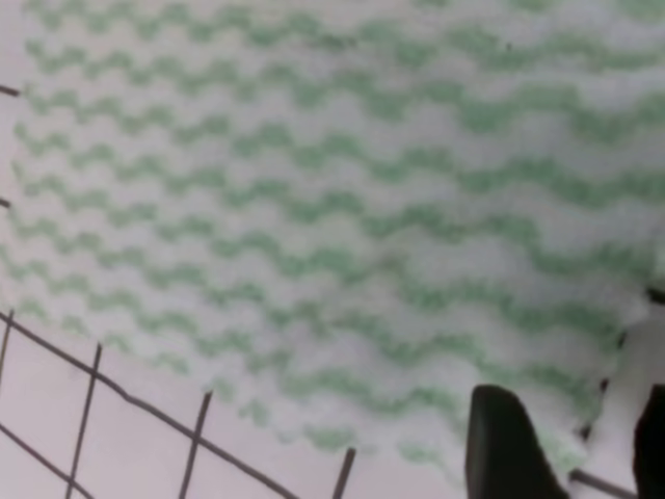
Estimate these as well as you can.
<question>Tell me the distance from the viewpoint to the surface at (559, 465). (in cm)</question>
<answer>13.7 cm</answer>
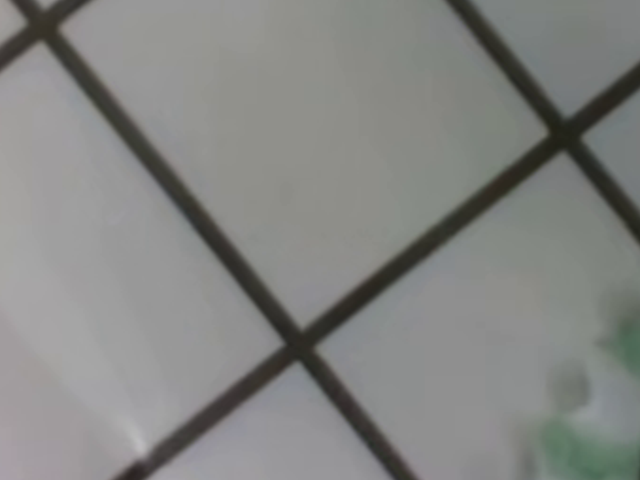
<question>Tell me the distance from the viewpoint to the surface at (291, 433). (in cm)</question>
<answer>13.0 cm</answer>
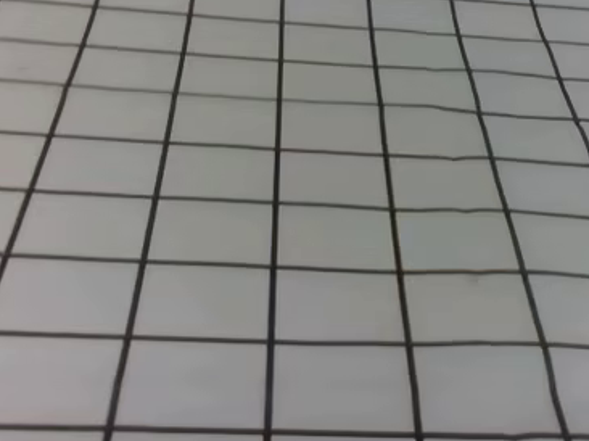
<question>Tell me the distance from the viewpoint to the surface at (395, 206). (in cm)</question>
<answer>41.5 cm</answer>
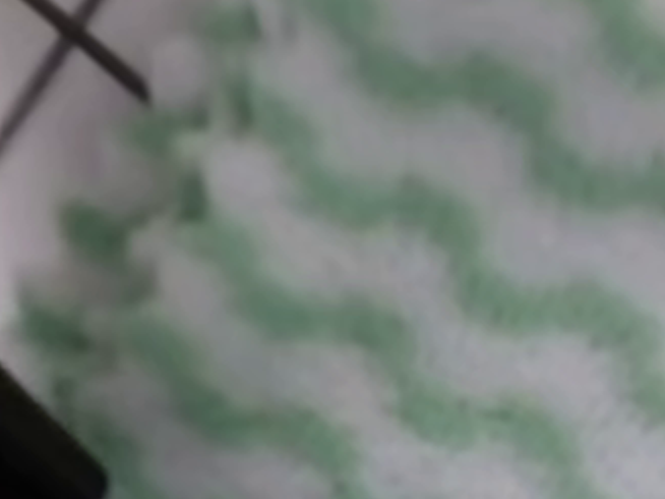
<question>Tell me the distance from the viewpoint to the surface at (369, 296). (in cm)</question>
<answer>14.8 cm</answer>
